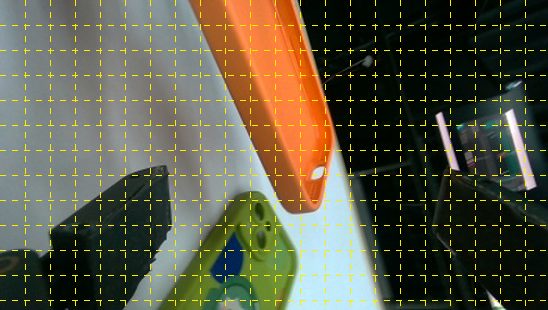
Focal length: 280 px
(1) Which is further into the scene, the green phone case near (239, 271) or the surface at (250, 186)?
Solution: surface at (250, 186)
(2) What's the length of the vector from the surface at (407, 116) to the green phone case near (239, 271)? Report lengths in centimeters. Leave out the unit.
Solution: 107.1
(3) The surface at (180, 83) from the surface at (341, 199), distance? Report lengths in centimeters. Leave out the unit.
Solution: 31.0
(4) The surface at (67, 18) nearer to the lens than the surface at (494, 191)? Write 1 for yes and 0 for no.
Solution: 0
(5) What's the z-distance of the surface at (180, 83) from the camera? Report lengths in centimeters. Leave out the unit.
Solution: 18.2
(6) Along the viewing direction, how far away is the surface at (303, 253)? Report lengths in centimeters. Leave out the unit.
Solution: 27.0
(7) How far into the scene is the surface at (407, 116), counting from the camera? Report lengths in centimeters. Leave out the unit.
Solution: 107.3
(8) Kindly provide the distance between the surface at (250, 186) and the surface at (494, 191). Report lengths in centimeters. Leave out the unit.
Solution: 17.0
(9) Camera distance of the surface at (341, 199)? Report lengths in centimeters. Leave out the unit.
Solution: 42.0
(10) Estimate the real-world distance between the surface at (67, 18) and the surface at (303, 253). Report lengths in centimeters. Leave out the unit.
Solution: 24.5
